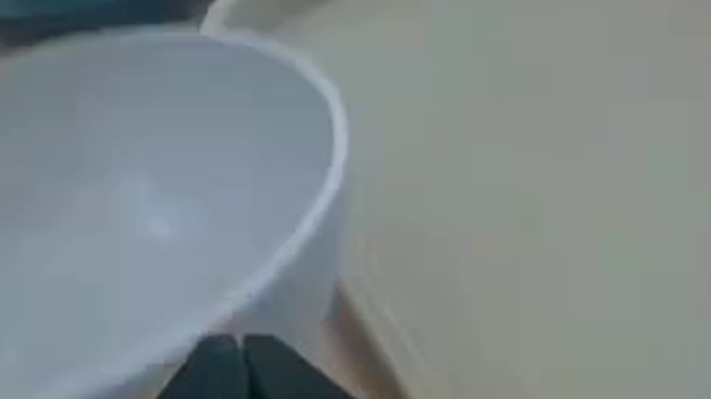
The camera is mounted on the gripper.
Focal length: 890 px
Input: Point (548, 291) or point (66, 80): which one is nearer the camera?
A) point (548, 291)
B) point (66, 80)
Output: B
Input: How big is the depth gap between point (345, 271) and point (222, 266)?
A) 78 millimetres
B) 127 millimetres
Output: A
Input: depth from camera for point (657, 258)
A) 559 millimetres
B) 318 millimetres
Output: B
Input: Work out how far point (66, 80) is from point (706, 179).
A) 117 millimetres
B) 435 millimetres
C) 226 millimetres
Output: C
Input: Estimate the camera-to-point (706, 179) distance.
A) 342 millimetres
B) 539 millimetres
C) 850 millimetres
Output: A
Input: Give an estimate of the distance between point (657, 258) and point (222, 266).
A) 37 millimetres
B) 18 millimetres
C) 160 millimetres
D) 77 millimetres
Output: C
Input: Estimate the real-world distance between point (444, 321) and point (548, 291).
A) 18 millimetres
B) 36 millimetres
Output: B
